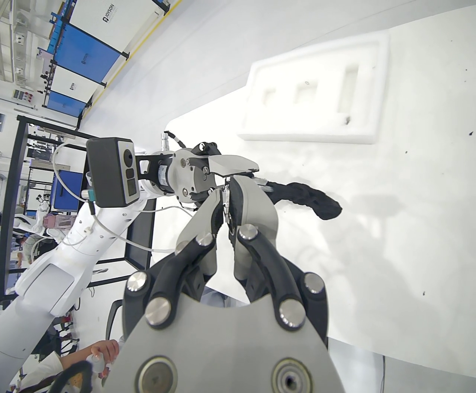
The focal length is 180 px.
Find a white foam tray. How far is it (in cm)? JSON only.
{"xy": [316, 99], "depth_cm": 36.4}
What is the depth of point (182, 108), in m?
1.721
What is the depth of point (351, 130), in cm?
31.2
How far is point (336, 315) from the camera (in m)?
0.314
